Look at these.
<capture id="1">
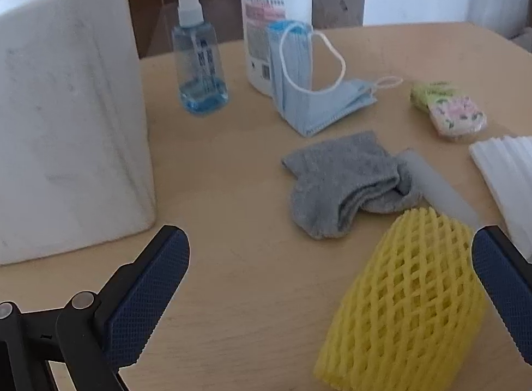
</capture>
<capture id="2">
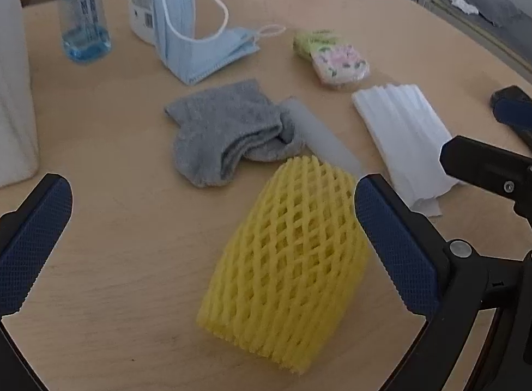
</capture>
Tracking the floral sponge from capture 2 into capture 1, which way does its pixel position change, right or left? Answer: Right
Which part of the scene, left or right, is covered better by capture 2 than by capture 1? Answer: Right
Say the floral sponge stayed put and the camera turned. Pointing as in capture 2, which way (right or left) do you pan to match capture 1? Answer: Left
